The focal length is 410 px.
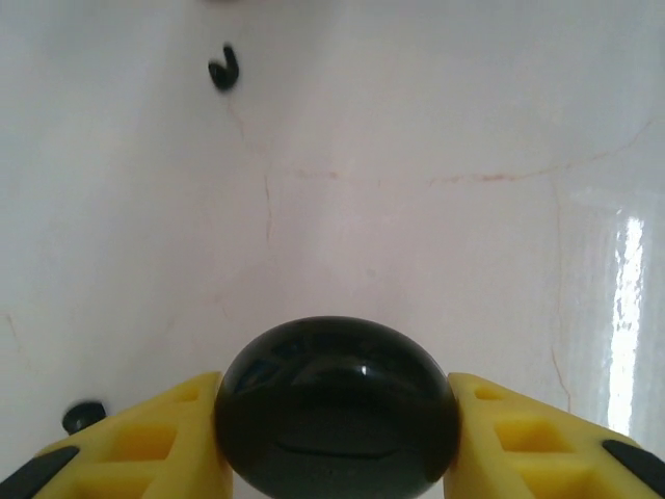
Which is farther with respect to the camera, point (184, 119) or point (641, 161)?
point (184, 119)

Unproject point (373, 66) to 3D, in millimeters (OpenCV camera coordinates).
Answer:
(22, -98, 218)

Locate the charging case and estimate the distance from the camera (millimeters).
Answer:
(335,386), 69 millimeters

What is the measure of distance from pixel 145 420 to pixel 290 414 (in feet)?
0.084

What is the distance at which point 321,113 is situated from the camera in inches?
8.47

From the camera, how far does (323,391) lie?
0.226ft

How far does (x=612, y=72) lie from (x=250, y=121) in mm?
179

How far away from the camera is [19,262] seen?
0.227m

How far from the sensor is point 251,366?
2.95 inches

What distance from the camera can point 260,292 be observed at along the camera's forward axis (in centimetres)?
19.2

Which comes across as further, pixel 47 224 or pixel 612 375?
pixel 47 224

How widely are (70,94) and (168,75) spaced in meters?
0.071

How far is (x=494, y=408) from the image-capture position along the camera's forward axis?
73 mm

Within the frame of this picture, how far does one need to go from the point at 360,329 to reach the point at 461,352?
106mm

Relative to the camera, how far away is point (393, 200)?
19.2cm

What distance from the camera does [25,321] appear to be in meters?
0.214

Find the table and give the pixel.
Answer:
(436,136)

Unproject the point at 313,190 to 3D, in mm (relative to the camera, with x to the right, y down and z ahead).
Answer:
(-10, -29, 202)

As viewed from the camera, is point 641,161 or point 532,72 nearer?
point 641,161
